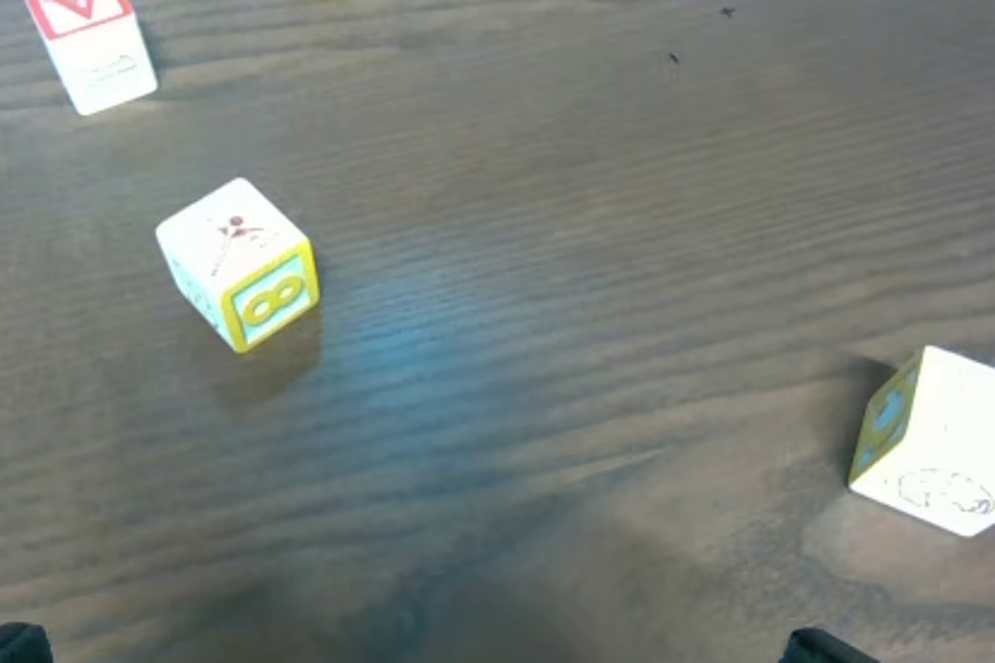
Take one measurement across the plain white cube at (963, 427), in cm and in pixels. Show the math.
True size ≈ 4.1 cm
Endpoints: (930, 522), (986, 366)
Size in the image = sqrt((986 - 930)^2 + (522 - 366)^2) = 166 px
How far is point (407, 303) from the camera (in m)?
0.234
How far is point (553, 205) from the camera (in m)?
0.253
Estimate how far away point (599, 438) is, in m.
0.211
